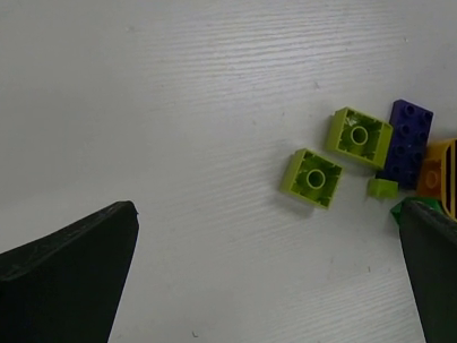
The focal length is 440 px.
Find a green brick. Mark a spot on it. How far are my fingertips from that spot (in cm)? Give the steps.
Where the fingertips would meet: pixel (265, 210), depth ≈ 14.9 cm
Green brick: pixel (310, 179), depth ≈ 30.6 cm
Ahead = object depth − fingertip depth = 30.6 − 14.9 = 15.7 cm
Right of the fingertips ≈ 2.5 cm
Down from the fingertips ≈ -0.5 cm
Distance = √(ahead² + right² + down²) = √(15.7² + 2.5² + (-0.5)²) = 15.9 cm
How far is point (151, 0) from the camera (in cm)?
29.0
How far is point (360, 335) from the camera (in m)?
0.325
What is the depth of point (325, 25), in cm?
33.0
